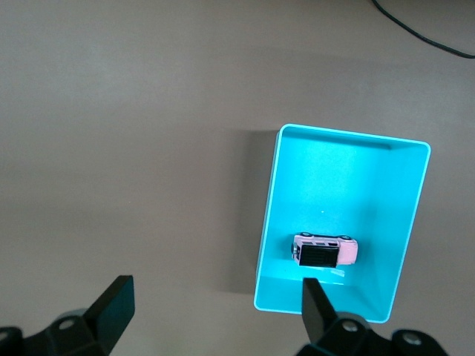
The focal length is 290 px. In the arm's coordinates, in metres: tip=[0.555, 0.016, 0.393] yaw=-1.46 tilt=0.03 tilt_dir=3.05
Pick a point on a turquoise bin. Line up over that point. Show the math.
Turquoise bin: pixel (352, 185)
Spot straight below the gripper: (232, 181)
Offset right in the picture ≈ 0.221 m
Offset up in the picture ≈ -0.010 m
Picture right, in the arm's axes = (cos(yaw), sin(yaw)) = (cos(-1.46), sin(-1.46)) = (0.111, -0.994)
Picture up, in the arm's axes = (-sin(yaw), cos(yaw)) = (0.994, 0.111)
Move = offset right * picture right + offset up * picture up = 0.221 * (0.111, -0.994) + (-0.010) * (0.994, 0.111) = (0.015, -0.221) m
Target = tip + move = (0.555, 0.016) + (0.015, -0.221) = (0.570, -0.205) m
Length of the move = sqrt(0.015^2 + (-0.221)^2) = 0.222 m
Lined up before the move (within 0.02 m)? 0.222 >= 0.02, so no
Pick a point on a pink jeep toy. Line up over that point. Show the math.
Pink jeep toy: pixel (314, 250)
Spot straight below the gripper: (232, 181)
Offset right in the picture ≈ 0.143 m
Offset up in the picture ≈ -0.120 m
Picture right, in the arm's axes = (cos(yaw), sin(yaw)) = (cos(-1.46), sin(-1.46)) = (0.111, -0.994)
Picture up, in the arm's axes = (-sin(yaw), cos(yaw)) = (0.994, 0.111)
Move = offset right * picture right + offset up * picture up = 0.143 * (0.111, -0.994) + (-0.120) * (0.994, 0.111) = (-0.103, -0.155) m
Target = tip + move = (0.555, 0.016) + (-0.103, -0.155) = (0.452, -0.139) m
Length of the move = sqrt((-0.103)^2 + (-0.155)^2) = 0.186 m
Lined up before the move (within 0.02 m)? 0.186 >= 0.02, so no
